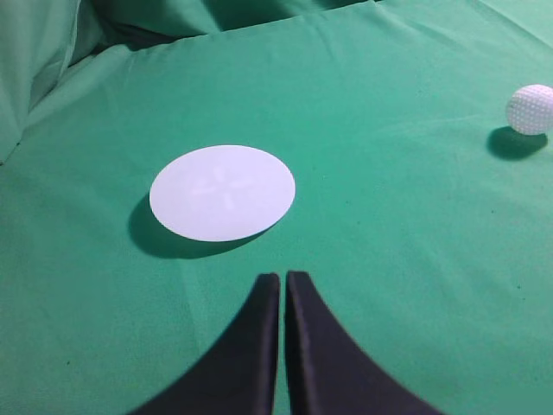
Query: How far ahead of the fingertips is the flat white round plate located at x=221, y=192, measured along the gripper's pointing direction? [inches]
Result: ~8.7 in.
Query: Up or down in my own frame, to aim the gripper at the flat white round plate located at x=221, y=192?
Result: Down.
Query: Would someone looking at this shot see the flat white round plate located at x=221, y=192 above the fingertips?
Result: Yes.
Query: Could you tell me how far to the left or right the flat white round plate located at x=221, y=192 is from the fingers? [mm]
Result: Left 48 mm.
